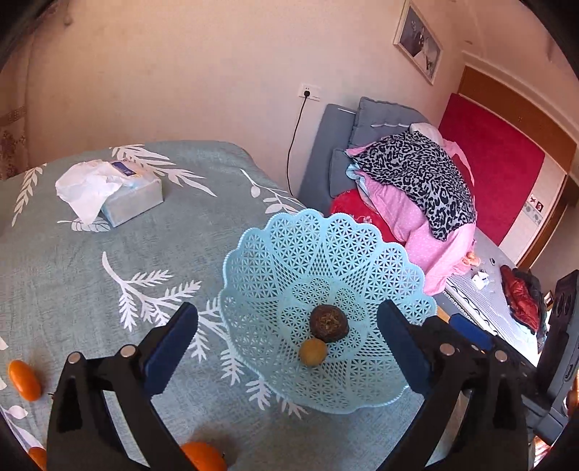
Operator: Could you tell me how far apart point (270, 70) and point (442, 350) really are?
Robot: Measured in 3D, the distance from point (270, 70) to point (442, 350) is 128.5 centimetres.
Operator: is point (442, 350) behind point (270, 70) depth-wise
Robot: No.
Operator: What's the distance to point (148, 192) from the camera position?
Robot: Point (148, 192) lies at roughly 26.5 centimetres from the camera.
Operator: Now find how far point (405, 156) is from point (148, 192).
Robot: Going straight from point (148, 192) to point (405, 156) covers 144.6 centimetres.
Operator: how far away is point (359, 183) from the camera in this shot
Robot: The z-distance from the camera to point (359, 183) is 132.7 centimetres.
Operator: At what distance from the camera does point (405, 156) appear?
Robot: The distance from the camera to point (405, 156) comes out to 123.0 centimetres.
